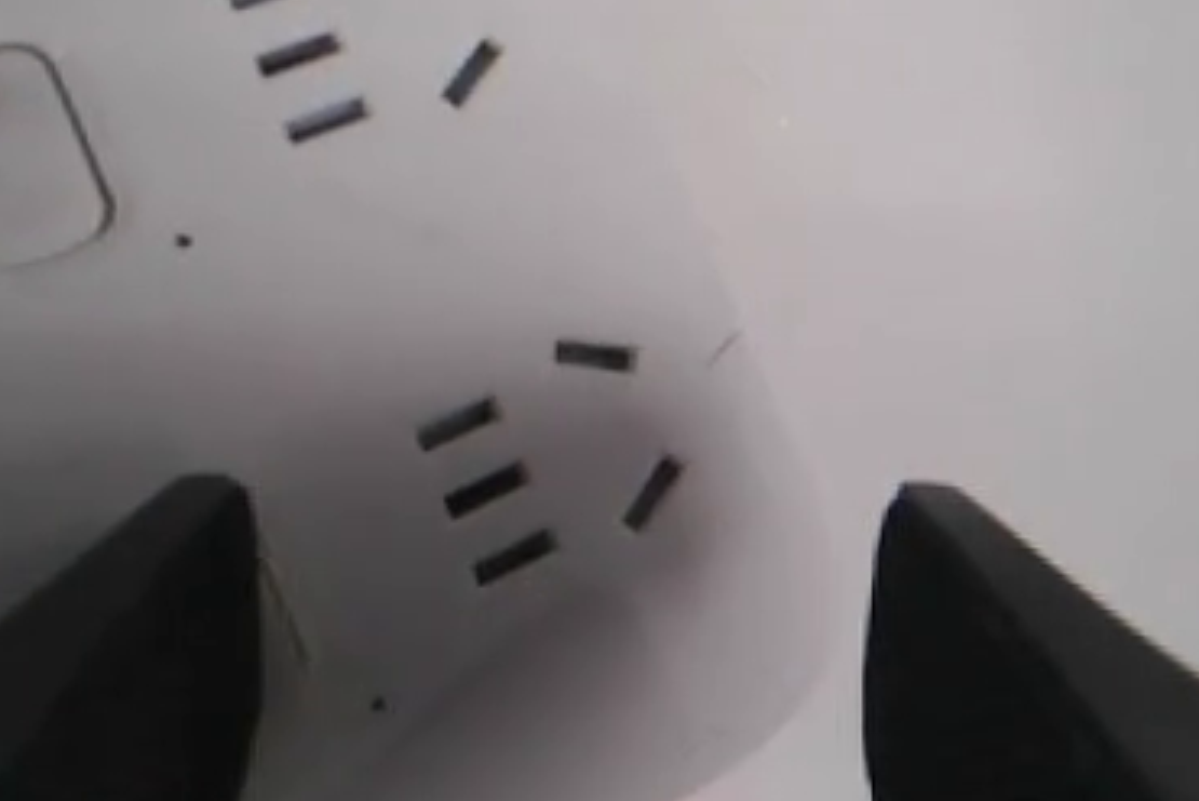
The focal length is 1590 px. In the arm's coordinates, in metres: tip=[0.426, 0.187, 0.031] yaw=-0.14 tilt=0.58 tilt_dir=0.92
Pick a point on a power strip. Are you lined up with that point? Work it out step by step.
Power strip: pixel (487, 335)
Spot straight below the gripper: (488, 646)
Error right in the image ≈ 0.000 m
Error up in the image ≈ 0.027 m
Image right, in the arm's axes = (cos(yaw), sin(yaw)) = (cos(-0.14), sin(-0.14)) = (0.990, -0.140)
Image up, in the arm's axes = (-sin(yaw), cos(yaw)) = (0.140, 0.990)
Move = error right × image right + error up × image up = 0.000 × (0.990, -0.140) + 0.027 × (0.140, 0.990) = (0.004, 0.027) m
Target = tip + move = (0.426, 0.187) + (0.004, 0.027) = (0.430, 0.214) m
Distance to move = √(0.004² + 0.027²) = 0.027 m
Lined up (within 0.02 m)? 0.027 ≥ 0.02, so no
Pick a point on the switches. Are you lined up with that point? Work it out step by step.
Switches: pixel (14, 154)
Spot straight below the gripper: (488, 646)
Error right in the image ≈ -0.041 m
Error up in the image ≈ 0.041 m
Image right, in the arm's axes = (cos(yaw), sin(yaw)) = (cos(-0.14), sin(-0.14)) = (0.990, -0.140)
Image up, in the arm's axes = (-sin(yaw), cos(yaw)) = (0.140, 0.990)
Move = error right × image right + error up × image up = -0.041 × (0.990, -0.140) + 0.041 × (0.140, 0.990) = (-0.035, 0.046) m
Target = tip + move = (0.426, 0.187) + (-0.035, 0.046) = (0.391, 0.233) m
Distance to move = √((-0.035)² + 0.046²) = 0.058 m
Lined up (within 0.02 m)? 0.058 ≥ 0.02, so no
